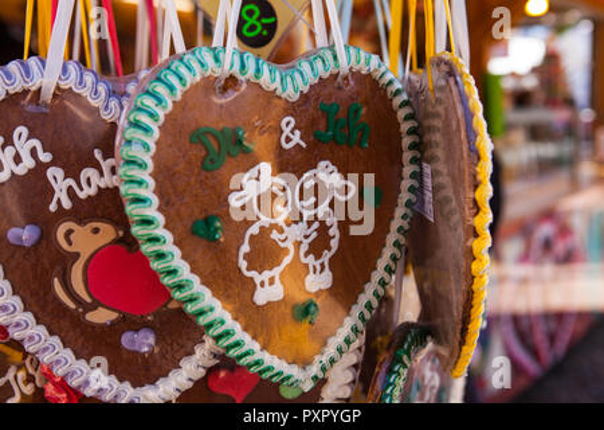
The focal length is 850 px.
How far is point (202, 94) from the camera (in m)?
0.459
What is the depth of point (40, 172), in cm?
47.1
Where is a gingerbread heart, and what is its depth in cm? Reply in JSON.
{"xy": [273, 198], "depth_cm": 49.1}
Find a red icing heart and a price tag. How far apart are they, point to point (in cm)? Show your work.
Red icing heart: at (125, 281), depth ≈ 49.6 cm
Price tag: at (426, 194), depth ≈ 53.7 cm
Offset in the image plane ≈ 18.9 cm
Depth offset = 53.7 − 49.6 = 4.1 cm
Total distance = √(offset in the image plane² + depth offset²) = √(18.9² + 4.1²) = 19.3 cm
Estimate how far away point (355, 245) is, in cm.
52.5
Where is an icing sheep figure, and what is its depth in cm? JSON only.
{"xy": [271, 222], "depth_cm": 49.3}
